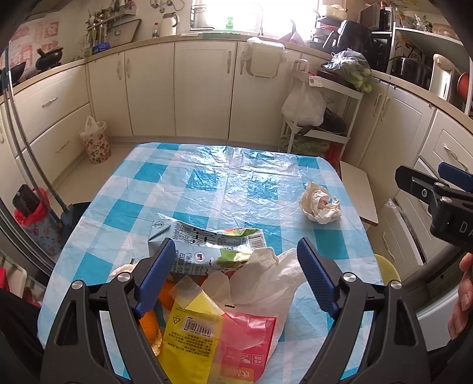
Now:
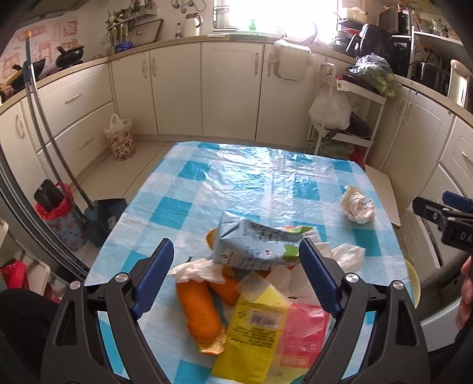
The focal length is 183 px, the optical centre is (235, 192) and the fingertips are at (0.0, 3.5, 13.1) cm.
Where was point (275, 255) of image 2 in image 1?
[209, 260]
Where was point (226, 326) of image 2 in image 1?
[163, 330]
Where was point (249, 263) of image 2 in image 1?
[182, 267]
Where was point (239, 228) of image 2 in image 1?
[170, 230]
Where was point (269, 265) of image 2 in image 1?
[204, 271]
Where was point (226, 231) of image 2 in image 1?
[155, 233]
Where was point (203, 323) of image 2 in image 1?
[142, 325]
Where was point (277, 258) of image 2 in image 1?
[210, 263]
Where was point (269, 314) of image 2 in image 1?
[204, 321]
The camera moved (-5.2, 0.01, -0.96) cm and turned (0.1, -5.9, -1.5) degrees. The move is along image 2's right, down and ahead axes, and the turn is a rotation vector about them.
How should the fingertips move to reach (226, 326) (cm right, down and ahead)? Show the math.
In image 1: (163, 330)
Lens distortion: too large to triangulate
Depth ≈ 15.5 cm
Right of the camera ≈ -0.9 cm
Down from the camera ≈ 14.3 cm
Offset = (right, down, depth) - fingertips = (-0.9, 14.3, 15.5) - (0.0, 3.5, 13.1) = (-0.9, 10.8, 2.4) cm
Would the fingertips close on that exact spot? no
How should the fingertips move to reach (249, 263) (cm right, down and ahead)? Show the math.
In image 1: (182, 267)
Lens distortion: too large to triangulate
Depth ≈ 17.9 cm
Right of the camera ≈ 1.5 cm
Down from the camera ≈ 7.4 cm
Offset = (right, down, depth) - fingertips = (1.5, 7.4, 17.9) - (0.0, 3.5, 13.1) = (1.5, 3.9, 4.8) cm
Would the fingertips close on that exact spot? no
